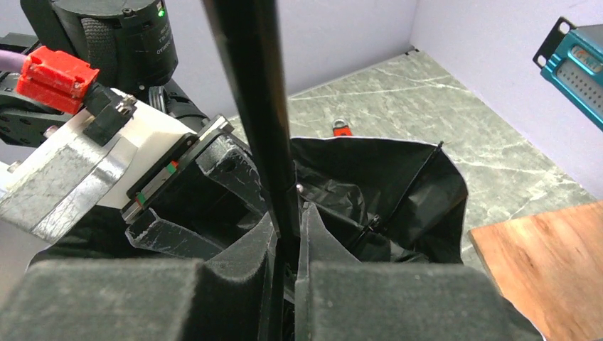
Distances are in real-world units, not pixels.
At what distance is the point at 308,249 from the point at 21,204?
106mm

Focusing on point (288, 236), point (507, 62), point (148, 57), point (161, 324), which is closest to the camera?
point (161, 324)

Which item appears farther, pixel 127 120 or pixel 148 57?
pixel 148 57

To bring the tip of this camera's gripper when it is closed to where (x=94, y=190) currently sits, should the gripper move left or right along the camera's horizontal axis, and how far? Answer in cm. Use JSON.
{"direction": "left", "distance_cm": 7.8}

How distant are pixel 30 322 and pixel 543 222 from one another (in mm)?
601

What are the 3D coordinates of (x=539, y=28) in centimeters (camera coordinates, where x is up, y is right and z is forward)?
(23.2, 38.5, 50.5)

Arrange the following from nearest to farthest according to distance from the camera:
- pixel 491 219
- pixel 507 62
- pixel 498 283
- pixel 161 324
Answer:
pixel 161 324
pixel 498 283
pixel 491 219
pixel 507 62

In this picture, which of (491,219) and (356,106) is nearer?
(491,219)

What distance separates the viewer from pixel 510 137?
592mm

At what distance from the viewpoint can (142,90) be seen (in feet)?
0.656

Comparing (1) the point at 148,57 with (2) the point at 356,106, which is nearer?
(1) the point at 148,57

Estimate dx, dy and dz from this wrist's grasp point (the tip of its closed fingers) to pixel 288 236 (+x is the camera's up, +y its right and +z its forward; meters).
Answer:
(-0.003, 0.000, -0.051)

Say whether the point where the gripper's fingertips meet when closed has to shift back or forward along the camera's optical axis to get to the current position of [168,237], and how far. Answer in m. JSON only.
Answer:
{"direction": "forward", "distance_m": 0.025}

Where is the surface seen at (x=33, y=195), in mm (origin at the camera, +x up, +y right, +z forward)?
(-9, -99, 110)

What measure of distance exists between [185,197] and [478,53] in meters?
0.674

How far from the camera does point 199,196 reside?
186 millimetres

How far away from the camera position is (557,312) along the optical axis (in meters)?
0.405

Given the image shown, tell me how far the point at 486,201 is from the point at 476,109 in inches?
8.77

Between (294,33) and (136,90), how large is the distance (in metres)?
0.546

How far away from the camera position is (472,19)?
61.9cm

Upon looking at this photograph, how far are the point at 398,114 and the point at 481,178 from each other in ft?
0.695

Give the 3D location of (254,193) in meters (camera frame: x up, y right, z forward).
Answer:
(-0.015, -0.032, 0.185)

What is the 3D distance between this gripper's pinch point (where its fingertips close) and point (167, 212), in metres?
0.081

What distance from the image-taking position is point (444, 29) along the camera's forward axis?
2.289 ft

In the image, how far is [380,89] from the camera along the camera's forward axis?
719 millimetres

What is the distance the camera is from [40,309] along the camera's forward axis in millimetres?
31

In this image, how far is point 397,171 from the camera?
35.9cm
